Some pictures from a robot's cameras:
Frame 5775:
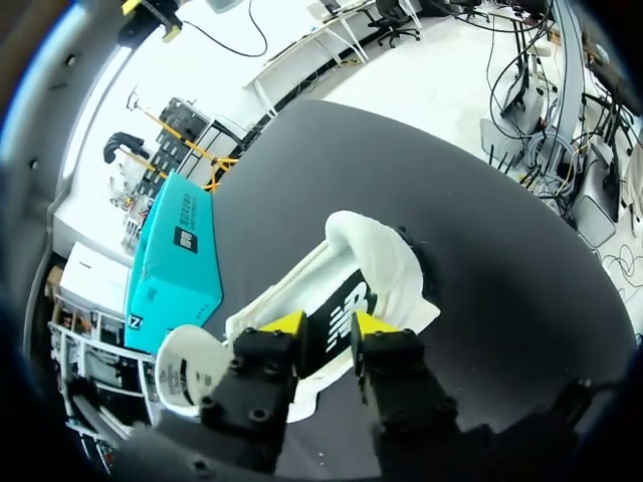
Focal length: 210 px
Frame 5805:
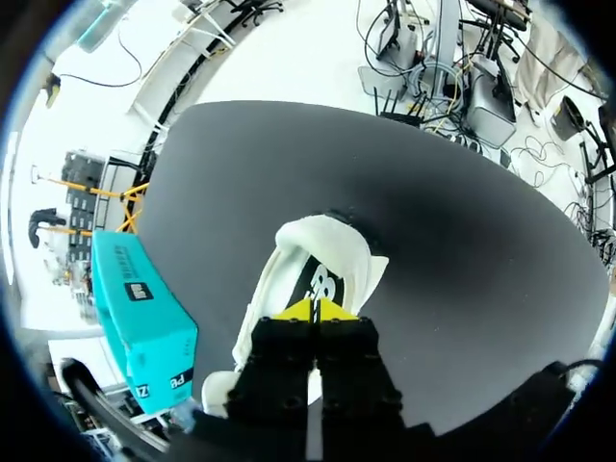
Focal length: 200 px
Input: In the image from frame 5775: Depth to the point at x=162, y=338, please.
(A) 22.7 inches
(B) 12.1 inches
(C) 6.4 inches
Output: B
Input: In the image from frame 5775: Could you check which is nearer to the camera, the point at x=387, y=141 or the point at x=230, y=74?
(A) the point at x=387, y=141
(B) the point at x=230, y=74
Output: A
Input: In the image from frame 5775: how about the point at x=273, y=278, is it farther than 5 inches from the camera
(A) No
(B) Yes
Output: B
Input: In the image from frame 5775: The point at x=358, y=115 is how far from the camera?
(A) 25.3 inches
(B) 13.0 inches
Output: B
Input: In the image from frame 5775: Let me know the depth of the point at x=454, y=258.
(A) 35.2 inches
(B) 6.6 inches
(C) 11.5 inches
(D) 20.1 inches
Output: B
